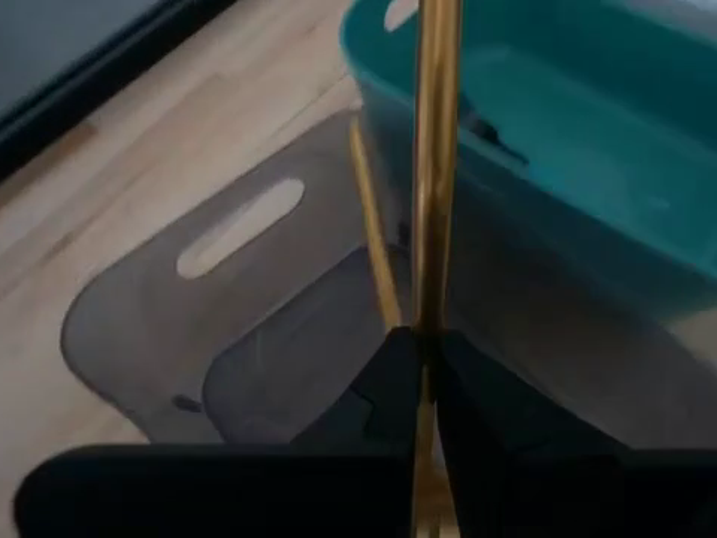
1. Estimate the distance between the camera and point x=620, y=62. [inches] Digits only.
10.0
2. For my depth test, please say which of point x=660, y=375 and point x=50, y=307 is the farther object.
point x=50, y=307
3. Which of the two, point x=56, y=129 or point x=254, y=239, is further from the camera?
point x=56, y=129
4. Has point x=514, y=142 got more than 20 inches of space between it and the camera?
No.
